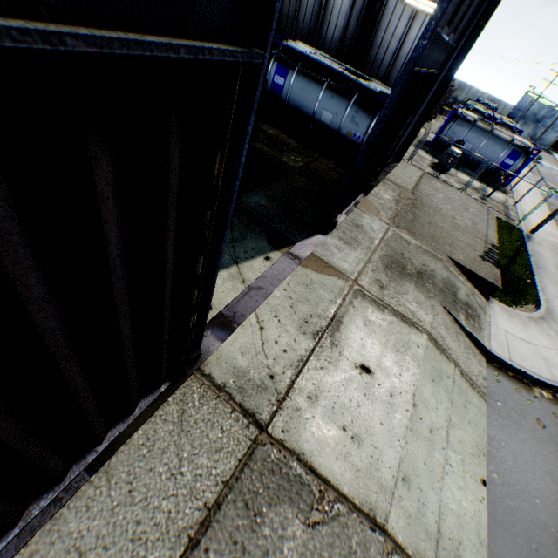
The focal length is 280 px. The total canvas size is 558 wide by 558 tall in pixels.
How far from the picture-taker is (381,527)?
4082 millimetres

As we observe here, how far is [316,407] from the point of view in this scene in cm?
498

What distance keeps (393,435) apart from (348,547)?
190cm

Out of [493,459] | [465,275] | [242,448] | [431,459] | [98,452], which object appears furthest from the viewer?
[465,275]

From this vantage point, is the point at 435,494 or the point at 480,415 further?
the point at 480,415

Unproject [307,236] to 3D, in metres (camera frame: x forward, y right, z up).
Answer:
(8.30, 0.84, 1.26)

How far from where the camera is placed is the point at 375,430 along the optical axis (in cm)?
504

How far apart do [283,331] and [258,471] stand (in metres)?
2.49

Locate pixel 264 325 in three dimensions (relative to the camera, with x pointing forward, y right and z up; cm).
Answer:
(579, -30, -97)

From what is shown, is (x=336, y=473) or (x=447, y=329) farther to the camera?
(x=447, y=329)

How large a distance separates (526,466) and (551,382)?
10.9 feet

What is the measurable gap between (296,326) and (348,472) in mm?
2693

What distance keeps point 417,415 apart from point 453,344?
3076mm

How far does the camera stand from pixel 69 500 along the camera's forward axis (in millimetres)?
3291

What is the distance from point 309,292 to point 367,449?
340 cm

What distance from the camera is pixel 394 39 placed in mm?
13102

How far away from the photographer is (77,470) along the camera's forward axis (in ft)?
11.2

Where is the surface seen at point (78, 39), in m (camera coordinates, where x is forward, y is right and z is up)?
(0.99, -0.71, 0.85)

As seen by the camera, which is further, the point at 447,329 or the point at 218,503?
the point at 447,329

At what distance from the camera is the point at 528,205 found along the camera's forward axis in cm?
2105

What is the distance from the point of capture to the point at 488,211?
50.6 feet

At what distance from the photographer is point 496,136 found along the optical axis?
21.3m

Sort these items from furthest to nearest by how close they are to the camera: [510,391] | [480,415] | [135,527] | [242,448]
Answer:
1. [510,391]
2. [480,415]
3. [242,448]
4. [135,527]
